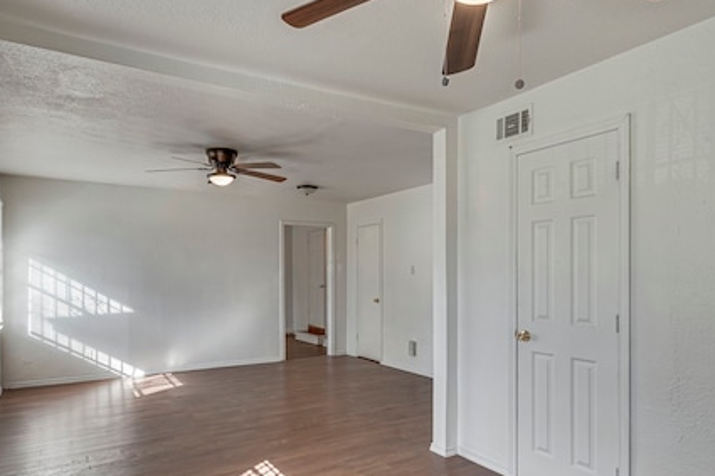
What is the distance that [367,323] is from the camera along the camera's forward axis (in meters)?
6.85

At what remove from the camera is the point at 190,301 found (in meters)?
5.86

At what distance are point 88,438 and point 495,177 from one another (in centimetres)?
367

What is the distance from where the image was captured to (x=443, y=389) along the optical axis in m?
3.23

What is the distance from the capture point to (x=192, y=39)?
2236 millimetres

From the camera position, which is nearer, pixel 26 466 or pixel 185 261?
pixel 26 466

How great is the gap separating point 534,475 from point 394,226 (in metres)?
4.03

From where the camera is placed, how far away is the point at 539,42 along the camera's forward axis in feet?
7.79

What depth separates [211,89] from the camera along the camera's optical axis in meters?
2.54

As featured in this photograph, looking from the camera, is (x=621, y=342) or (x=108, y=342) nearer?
(x=621, y=342)

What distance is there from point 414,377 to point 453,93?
374cm

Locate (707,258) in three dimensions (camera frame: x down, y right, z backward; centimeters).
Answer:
(10, 158, -215)

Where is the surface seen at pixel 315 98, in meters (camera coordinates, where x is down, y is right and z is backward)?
(-0.84, -0.27, -2.83)

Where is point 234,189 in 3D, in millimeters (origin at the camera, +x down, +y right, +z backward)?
(-611, -1611, -5874)

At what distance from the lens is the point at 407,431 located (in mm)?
3650

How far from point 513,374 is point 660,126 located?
62.6 inches

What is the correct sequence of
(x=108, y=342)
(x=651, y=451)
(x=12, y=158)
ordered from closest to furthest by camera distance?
(x=651, y=451) < (x=12, y=158) < (x=108, y=342)

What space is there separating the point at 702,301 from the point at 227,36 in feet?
8.29

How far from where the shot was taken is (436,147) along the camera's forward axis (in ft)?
11.2

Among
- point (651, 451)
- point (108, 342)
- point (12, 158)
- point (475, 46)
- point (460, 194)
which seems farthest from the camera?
point (108, 342)

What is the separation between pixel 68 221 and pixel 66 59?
3583 mm

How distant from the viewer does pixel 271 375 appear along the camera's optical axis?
5.54 metres

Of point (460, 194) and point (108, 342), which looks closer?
point (460, 194)
